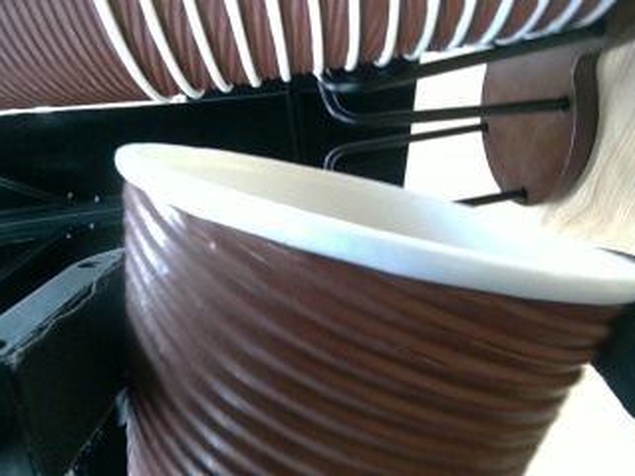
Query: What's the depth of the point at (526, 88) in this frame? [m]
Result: 0.24 m.
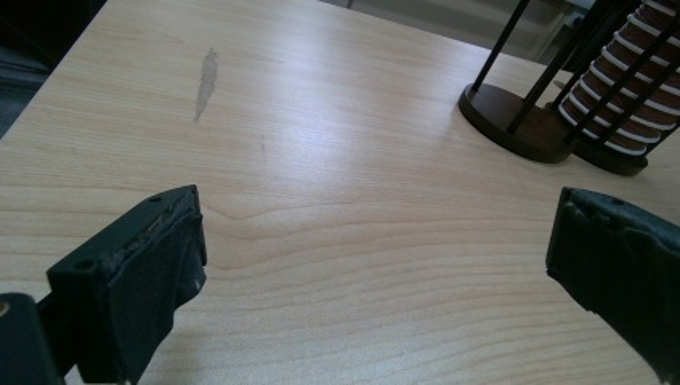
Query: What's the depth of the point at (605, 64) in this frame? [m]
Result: 0.30 m.
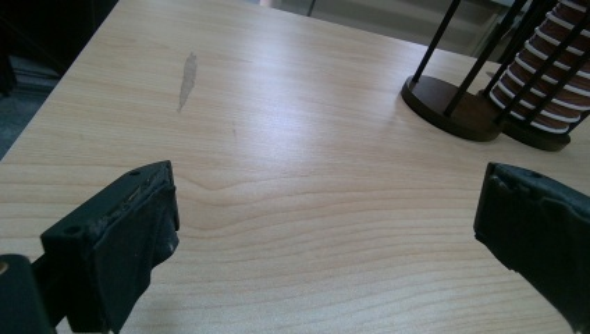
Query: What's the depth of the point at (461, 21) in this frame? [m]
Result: 1.62 m.
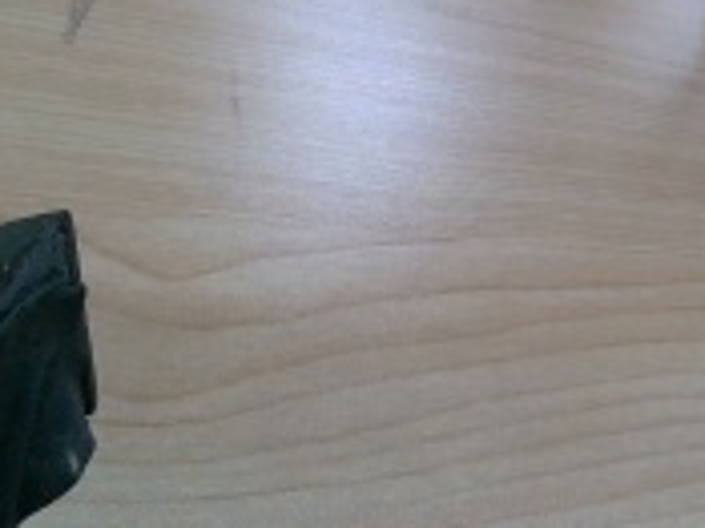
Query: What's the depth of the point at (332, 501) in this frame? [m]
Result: 0.13 m.
